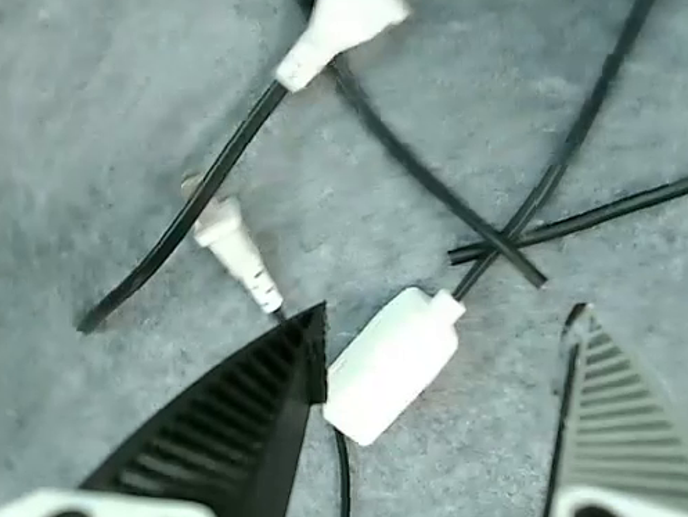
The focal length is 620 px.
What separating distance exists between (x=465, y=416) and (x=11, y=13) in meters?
0.204

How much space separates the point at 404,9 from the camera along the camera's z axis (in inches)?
6.98

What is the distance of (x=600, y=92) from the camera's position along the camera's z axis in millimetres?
184

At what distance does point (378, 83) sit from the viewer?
187mm

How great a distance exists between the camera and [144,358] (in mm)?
237

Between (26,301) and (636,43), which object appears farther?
(26,301)

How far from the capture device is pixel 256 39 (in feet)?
0.604

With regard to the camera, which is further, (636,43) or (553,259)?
(553,259)

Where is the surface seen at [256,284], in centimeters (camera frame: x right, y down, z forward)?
(-2.9, 0.9, 20.9)

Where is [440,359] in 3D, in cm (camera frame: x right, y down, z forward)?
(3.2, 3.3, 20.4)

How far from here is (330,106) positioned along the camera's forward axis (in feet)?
0.627

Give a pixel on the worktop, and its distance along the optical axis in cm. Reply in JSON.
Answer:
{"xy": [56, 65], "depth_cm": 19.2}

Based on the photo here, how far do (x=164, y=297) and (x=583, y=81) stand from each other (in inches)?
6.16

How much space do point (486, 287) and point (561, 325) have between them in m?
0.031

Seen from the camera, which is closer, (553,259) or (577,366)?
(577,366)

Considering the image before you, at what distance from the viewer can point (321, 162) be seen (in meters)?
0.199

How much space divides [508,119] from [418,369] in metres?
0.084

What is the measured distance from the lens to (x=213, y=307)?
0.225 m
